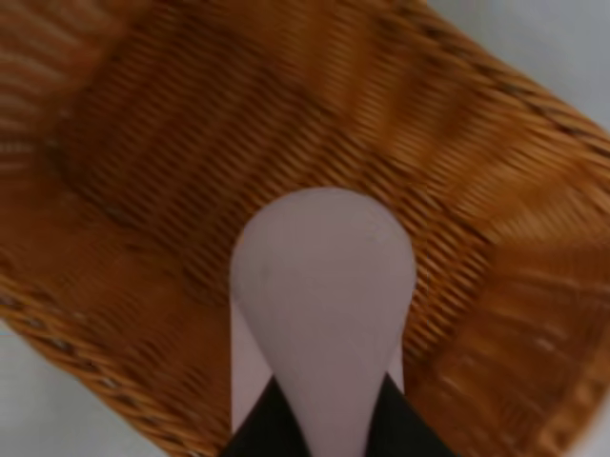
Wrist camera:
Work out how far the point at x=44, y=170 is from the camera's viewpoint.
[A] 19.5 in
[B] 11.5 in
B
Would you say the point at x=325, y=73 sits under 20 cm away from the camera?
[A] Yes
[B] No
B
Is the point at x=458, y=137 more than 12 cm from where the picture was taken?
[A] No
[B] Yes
B
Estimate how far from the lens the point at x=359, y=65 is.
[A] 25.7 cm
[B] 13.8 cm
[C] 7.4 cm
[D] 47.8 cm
A
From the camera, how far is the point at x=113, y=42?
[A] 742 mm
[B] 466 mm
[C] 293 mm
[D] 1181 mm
C
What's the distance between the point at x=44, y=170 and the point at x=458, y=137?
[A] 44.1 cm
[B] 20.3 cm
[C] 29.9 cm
B
